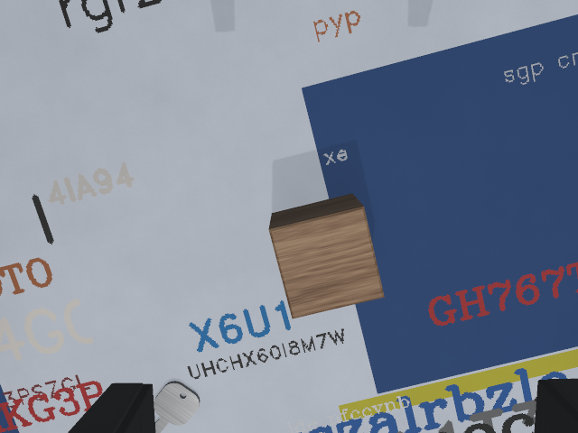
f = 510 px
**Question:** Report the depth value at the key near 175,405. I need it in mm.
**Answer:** 313

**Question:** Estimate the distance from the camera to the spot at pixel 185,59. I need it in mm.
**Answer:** 279

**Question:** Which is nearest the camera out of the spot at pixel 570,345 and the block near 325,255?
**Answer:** block near 325,255

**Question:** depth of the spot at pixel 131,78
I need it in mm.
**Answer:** 281

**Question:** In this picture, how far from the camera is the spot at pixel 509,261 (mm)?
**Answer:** 299

